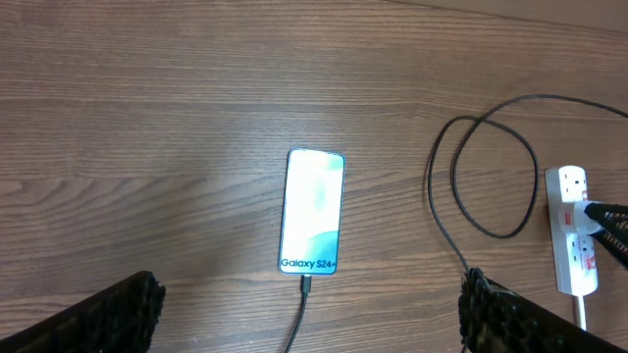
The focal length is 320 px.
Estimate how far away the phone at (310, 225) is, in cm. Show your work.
Physical span ~ 15.8 cm
Opposite edges: (307, 274), (317, 151)
Span in the image = sqrt((317 - 307)**2 + (274 - 151)**2) = 123 px
Distance = focal length * physical span / span in the image = 320 * 15.8 / 123 = 41.1 cm
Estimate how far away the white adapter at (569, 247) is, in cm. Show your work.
Physical span ~ 6.0 cm
Opposite edges: (554, 249), (593, 245)
Span in the image = sqrt((593 - 554)**2 + (249 - 245)**2) = 39 px
Distance = focal length * physical span / span in the image = 320 * 6.0 / 39 = 49.2 cm
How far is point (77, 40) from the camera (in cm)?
36.0
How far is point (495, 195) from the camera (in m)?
0.503
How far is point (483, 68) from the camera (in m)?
0.513
